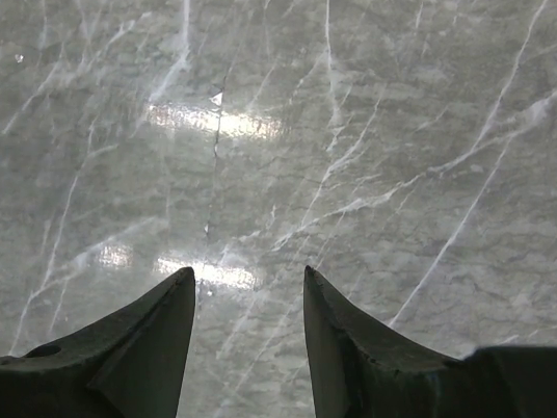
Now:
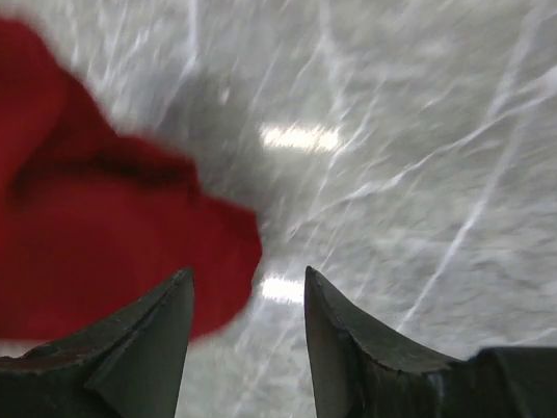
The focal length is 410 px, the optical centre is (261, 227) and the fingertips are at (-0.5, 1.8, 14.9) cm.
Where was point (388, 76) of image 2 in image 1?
[384, 96]
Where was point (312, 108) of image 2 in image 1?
[309, 120]
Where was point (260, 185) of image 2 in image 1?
[251, 193]
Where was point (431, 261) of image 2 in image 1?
[415, 274]
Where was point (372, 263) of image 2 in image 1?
[360, 274]
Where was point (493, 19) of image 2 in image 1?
[486, 52]
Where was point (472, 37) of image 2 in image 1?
[466, 67]
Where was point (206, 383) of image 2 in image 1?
[185, 390]
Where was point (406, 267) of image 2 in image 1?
[391, 279]
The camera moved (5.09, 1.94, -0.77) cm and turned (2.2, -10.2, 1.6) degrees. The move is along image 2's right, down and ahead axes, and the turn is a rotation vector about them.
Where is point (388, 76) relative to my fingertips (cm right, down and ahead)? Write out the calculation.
In image 1: (384, 96)
Lens distortion: small
With the camera's turn undone = (384, 96) rotated by (-2.2, 10.2, -1.6) degrees = (463, 100)
Disparity in x = 463 - 388 = 75 px
Pixels from centre = 463 - 261 = 202 px
Depth = (focal length * move right - pixels from centre * move ahead) / disparity = (410 * 5.09 - 202 * (-0.77)) / 75 = (2086.9 - (-155.54)) / 75 = 2242.44 / 75 = 29.9 cm
Right of the camera ~ 9.3 cm
Down from the camera ~ -11.2 cm
Offset = (right, down, depth) - fingertips = (9.3, -11.2, 29.9) - (-0.5, 1.8, 14.9) = (9.8, -13.0, 15.0) cm
If I closed now, would that point be between the fingertips? no
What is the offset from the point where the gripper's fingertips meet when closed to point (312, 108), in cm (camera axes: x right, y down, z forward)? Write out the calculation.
In image 1: (309, 120)
Lens distortion: small
With the camera's turn undone = (309, 120) rotated by (-2.2, 10.2, -1.6) degrees = (382, 131)
Disparity in x = 382 - 312 = 70 px
Pixels from centre = 382 - 261 = 121 px
Depth = (focal length * move right - pixels from centre * move ahead) / disparity = (410 * 5.09 - 121 * (-0.77)) / 70 = (2086.9 - (-93.17)) / 70 = 2180.07 / 70 = 31.1 cm
Right of the camera = (x - centre x) * depth / focal length = (312 - 261) * 31.1 / 410 = 3.9 cm
Down from the camera = (y - centre y) * depth / focal length = (108 - 227) * 31.1 / 410 = -9.0 cm
Offset = (right, down, depth) - fingertips = (3.9, -9.0, 31.1) - (-0.5, 1.8, 14.9) = (4.4, -10.8, 16.2) cm
If I closed now, would that point be between the fingertips? no
